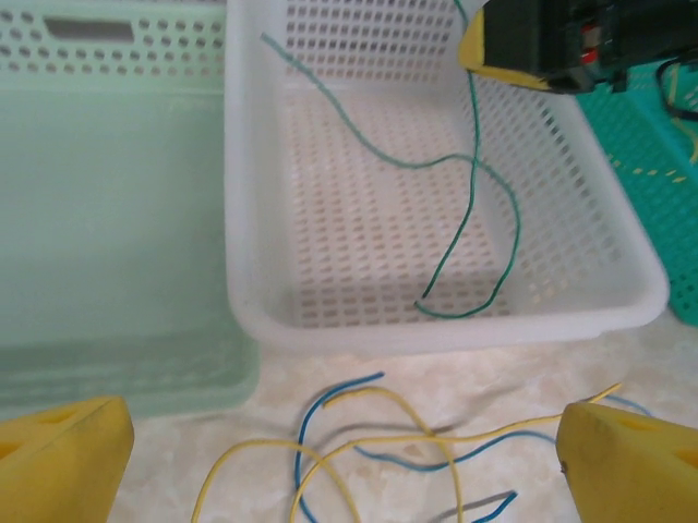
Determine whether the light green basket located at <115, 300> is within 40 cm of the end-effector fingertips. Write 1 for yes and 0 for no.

1

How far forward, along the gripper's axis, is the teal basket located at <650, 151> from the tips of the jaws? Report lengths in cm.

About 28.6 cm.

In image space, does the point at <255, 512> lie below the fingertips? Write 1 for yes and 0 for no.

1.

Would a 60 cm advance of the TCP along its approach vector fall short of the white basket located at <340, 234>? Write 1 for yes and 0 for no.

0

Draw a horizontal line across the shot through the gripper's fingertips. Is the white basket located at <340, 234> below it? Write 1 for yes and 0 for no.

0.

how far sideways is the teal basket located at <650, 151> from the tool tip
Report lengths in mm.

Right: 250 mm.

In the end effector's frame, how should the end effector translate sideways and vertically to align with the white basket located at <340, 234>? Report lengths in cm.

Left: 0.4 cm; down: 6.3 cm.

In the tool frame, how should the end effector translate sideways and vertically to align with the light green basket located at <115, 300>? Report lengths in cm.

Left: 16.8 cm; down: 8.8 cm.

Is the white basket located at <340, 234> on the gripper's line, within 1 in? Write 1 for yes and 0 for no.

0

